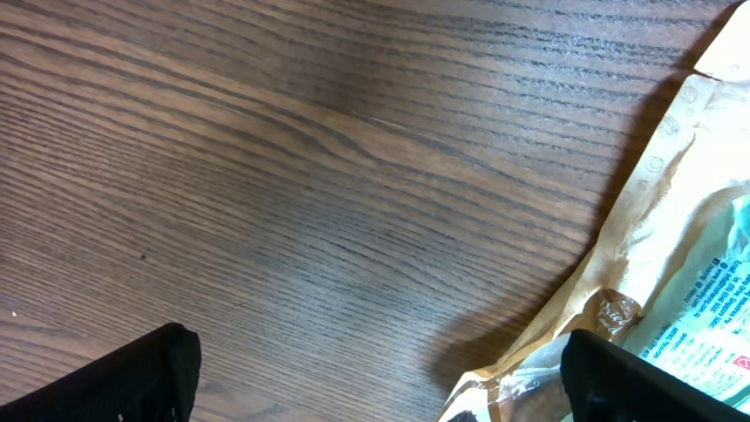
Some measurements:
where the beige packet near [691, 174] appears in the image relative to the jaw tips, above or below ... Above
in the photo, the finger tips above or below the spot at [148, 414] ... Above
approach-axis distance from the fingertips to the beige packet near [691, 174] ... 5 cm
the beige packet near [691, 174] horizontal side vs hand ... Right
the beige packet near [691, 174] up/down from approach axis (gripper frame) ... Up: 3 cm
